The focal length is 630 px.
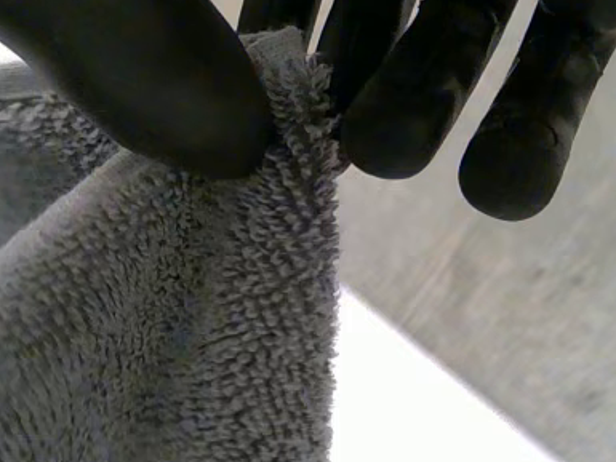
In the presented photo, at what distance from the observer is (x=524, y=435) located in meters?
0.68

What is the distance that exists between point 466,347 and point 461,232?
13.2 cm

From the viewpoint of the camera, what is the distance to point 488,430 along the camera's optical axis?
2.139 ft

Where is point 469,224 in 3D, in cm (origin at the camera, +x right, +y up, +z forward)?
(18.4, 0.8, 72.1)

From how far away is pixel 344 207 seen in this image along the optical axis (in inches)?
31.90

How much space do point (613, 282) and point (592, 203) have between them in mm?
82

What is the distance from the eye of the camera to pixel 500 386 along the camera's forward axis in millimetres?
697

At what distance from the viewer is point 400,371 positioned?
2.207 ft

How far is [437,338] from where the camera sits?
739 millimetres

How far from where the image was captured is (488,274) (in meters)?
0.71

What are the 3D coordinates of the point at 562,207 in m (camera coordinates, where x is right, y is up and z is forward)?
(0.269, 0.026, 0.666)

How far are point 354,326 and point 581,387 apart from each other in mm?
245

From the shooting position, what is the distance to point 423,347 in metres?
0.75

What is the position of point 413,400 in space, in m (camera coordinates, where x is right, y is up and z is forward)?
(0.106, -0.170, 0.634)

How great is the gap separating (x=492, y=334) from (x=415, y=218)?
161mm

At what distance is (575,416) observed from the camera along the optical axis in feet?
2.15
